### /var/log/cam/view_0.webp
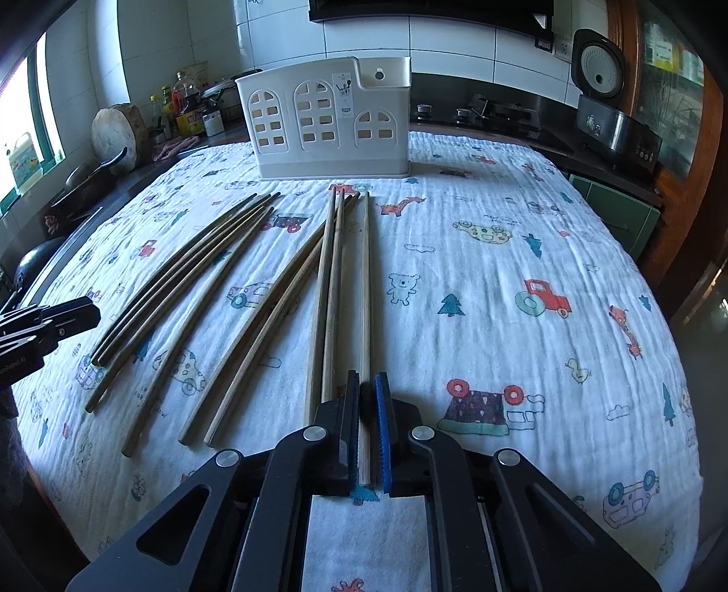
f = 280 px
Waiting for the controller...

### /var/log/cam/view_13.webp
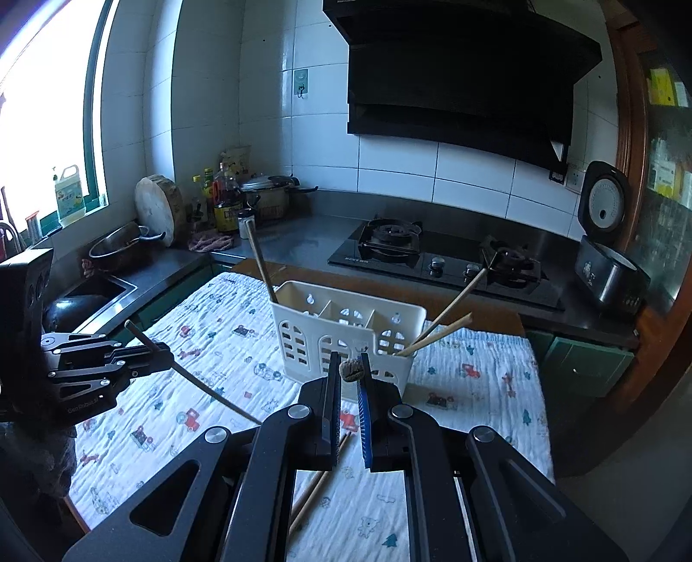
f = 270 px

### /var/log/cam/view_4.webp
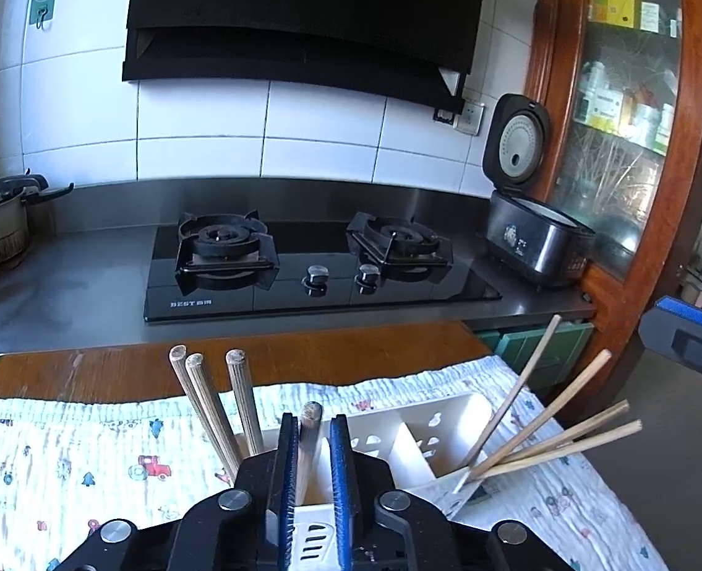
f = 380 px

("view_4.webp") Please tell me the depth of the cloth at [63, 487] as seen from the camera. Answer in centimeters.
25.4 centimetres.
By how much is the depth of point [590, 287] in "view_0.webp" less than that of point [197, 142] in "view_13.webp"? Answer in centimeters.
73.9 centimetres.
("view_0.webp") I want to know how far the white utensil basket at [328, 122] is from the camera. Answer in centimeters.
24.6 centimetres.
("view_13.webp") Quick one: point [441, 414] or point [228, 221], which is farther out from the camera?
Point [228, 221].
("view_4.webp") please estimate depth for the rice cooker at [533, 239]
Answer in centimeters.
91.2 centimetres.
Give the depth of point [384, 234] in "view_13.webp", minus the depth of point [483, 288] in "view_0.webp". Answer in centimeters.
68.9 centimetres.
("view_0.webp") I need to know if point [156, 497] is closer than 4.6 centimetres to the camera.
No.
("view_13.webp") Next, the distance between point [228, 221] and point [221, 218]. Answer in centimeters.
3.6 centimetres.
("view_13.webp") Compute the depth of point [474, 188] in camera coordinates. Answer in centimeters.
93.2 centimetres.
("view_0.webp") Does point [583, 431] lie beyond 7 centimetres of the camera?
Yes.
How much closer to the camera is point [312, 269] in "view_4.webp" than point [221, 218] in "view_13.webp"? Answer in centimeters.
21.5 centimetres.
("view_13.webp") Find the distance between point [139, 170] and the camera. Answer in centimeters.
86.1 centimetres.
